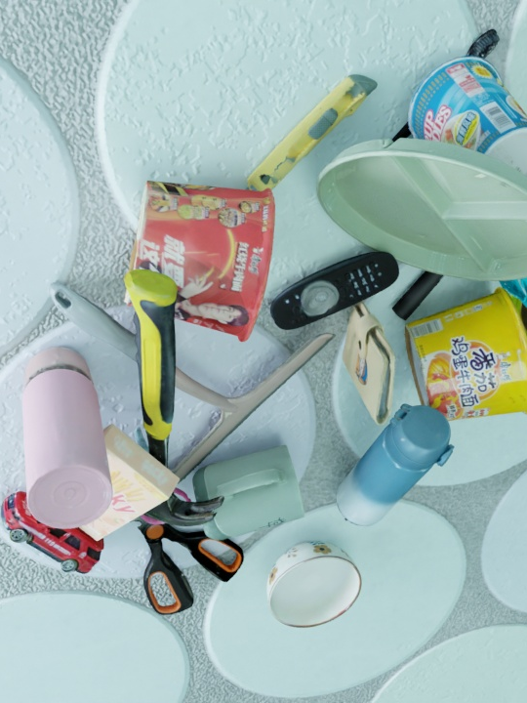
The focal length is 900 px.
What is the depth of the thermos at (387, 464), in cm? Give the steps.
Edges: (439, 411), (353, 523)
True size across the line of sight ≈ 15.1 cm
Size in the image = √((439 − 353)² + (523 − 411)²) = 141 px
Distance from the camera = focal length × true size ÷ size in the image = 900 × 15.1 ÷ 141 = 96.4 cm
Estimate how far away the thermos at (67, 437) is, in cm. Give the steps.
Edges: (54, 347), (71, 529)
True size across the line of sight ≈ 16.0 cm
Size in the image = √((71 − 54)² + (529 − 347)²) = 183 px
Distance from the camera = focal length × true size ÷ size in the image = 900 × 16.0 ÷ 183 = 78.7 cm
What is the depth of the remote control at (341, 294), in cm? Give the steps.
Edges: (270, 315), (397, 262)
True size across the line of sight ≈ 13.7 cm
Size in the image = √((397 − 270)² + (315 − 262)²) = 138 px
Distance from the camera = focal length × true size ÷ size in the image = 900 × 13.7 ÷ 138 = 89.3 cm
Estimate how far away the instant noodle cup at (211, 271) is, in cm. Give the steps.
Edges: (238, 189), (239, 340)
True size across the line of sight ≈ 13.1 cm
Size in the image = √((239 − 238)² + (340 − 189)²) = 151 px
Distance from the camera = focal length × true size ÷ size in the image = 900 × 13.1 ÷ 151 = 78.1 cm
